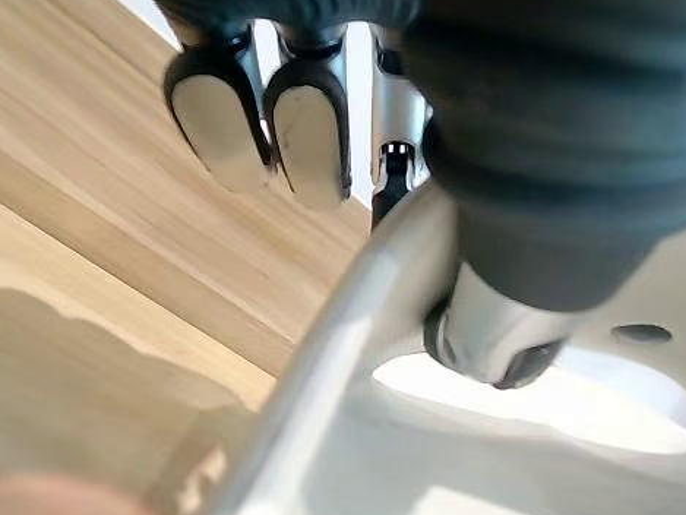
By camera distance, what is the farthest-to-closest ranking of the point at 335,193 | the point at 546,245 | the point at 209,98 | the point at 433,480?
the point at 433,480 → the point at 335,193 → the point at 209,98 → the point at 546,245

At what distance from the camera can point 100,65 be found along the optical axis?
113 mm

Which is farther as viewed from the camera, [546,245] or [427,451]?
[427,451]

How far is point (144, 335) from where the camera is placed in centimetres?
10.9

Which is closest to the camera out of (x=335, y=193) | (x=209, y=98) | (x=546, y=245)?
(x=546, y=245)

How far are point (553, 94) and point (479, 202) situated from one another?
0.055 feet

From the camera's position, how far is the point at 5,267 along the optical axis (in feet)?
0.319

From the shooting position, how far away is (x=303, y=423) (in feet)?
0.230

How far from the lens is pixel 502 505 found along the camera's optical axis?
0.143 m

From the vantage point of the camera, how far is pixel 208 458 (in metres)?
0.103

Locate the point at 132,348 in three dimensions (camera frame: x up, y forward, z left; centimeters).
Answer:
(-2.1, 10.6, 4.9)

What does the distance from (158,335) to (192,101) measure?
0.192ft

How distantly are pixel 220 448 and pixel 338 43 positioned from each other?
3.65 inches

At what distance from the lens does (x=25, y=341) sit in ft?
0.307

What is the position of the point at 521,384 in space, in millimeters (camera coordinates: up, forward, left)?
(-26, 93, -37)

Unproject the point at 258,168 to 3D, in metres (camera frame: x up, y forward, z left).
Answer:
(0.021, 0.103, 0.020)

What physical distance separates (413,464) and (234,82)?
11.4cm

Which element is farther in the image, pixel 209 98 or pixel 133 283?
pixel 133 283

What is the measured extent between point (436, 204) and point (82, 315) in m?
0.084

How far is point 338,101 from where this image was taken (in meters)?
0.087

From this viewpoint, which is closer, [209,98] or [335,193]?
[209,98]

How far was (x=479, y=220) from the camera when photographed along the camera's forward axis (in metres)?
0.066

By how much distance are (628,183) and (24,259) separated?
117mm
